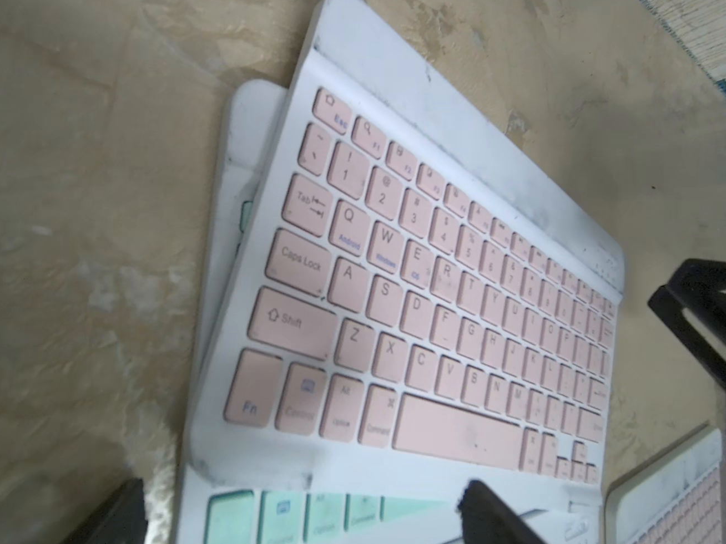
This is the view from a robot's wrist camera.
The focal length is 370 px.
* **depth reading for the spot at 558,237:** 8.4 in
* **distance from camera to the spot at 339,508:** 4.9 in
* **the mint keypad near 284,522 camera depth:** 4.4 in
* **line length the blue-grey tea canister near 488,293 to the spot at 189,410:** not in view
